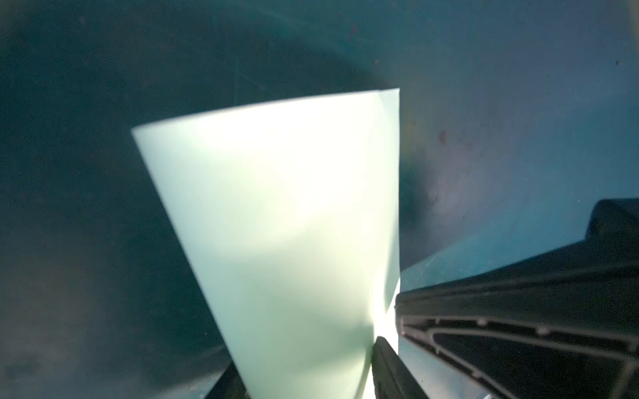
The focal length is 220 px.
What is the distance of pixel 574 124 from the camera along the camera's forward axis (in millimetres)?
152

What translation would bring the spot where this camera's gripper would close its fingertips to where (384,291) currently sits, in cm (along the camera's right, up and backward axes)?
(3.6, 1.3, -1.9)

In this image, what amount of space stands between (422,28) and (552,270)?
9.0cm

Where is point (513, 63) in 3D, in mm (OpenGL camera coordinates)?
(96, 67, -109)

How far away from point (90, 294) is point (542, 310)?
0.441 feet

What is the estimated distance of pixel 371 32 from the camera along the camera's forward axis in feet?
0.248

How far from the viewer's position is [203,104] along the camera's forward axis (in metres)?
0.062

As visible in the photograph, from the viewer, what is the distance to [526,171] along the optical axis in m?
0.145

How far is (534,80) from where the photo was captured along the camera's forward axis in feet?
0.393

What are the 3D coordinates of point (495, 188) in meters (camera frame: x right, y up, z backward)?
(0.109, 0.013, -0.136)

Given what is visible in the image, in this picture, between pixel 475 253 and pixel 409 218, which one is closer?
pixel 409 218

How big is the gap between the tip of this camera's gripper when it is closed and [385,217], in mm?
59

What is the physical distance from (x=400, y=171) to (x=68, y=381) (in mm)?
137

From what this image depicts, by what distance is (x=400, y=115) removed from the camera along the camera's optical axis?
9.1 cm

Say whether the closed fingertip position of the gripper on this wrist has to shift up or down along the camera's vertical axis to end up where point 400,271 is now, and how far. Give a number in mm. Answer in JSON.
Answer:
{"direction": "up", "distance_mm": 20}

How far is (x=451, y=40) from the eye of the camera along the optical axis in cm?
9.0

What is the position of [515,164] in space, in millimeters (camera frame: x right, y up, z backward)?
(123, 27, -137)

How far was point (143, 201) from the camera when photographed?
64 mm

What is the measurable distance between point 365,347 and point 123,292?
3.40 inches

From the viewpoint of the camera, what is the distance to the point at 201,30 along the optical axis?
0.057 m

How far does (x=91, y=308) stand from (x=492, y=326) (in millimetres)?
129

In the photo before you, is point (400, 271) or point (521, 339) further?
point (400, 271)

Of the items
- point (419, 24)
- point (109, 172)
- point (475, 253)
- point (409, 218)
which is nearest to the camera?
point (109, 172)

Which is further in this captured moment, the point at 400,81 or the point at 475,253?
the point at 475,253

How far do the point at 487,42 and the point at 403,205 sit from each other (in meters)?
0.075

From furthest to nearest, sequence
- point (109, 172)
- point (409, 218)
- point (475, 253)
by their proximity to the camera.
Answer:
point (475, 253)
point (409, 218)
point (109, 172)

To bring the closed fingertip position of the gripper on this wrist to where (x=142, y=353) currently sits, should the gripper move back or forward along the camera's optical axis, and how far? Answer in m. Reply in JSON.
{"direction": "back", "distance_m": 0.017}
